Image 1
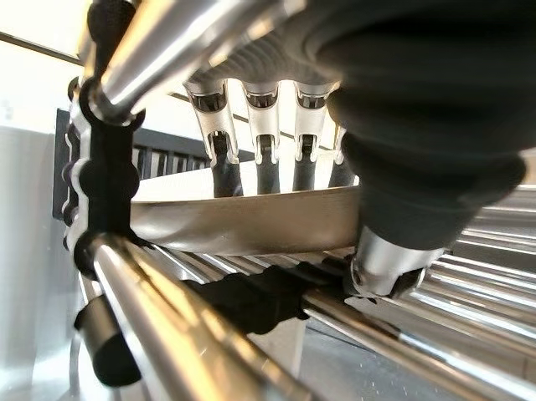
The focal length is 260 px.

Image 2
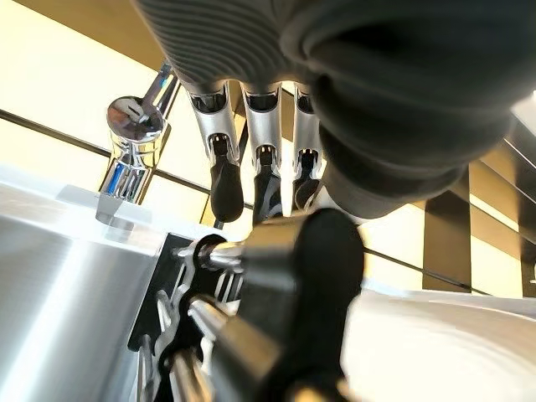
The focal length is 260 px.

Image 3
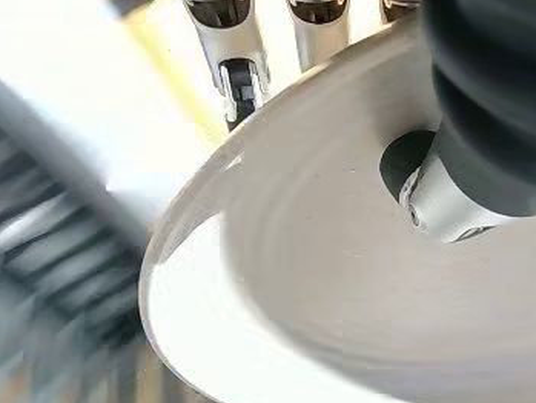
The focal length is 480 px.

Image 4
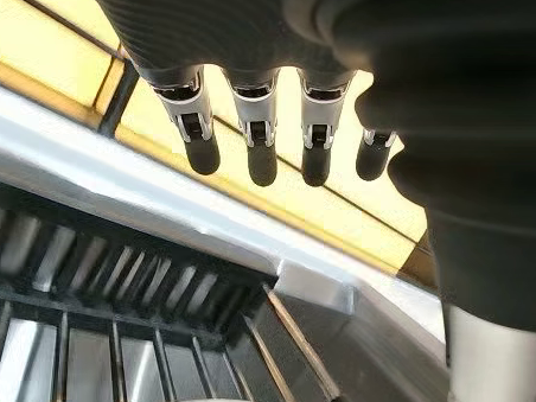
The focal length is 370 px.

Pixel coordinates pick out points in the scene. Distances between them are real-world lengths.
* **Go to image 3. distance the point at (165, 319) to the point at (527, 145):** 4.7 in
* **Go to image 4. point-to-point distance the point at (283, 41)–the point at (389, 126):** 1.3 in
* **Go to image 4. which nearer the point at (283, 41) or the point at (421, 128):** the point at (421, 128)
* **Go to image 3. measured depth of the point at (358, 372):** 7.5 in
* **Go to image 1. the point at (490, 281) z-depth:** 7.2 in
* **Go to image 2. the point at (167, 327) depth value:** 4.6 in
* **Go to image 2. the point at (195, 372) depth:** 3.6 in
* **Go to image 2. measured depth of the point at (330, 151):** 2.8 in
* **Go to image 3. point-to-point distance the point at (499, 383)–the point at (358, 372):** 2.8 in
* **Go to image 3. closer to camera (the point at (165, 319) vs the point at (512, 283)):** the point at (165, 319)
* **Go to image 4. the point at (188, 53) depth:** 3.6 in
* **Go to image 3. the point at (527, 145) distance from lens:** 2.6 in
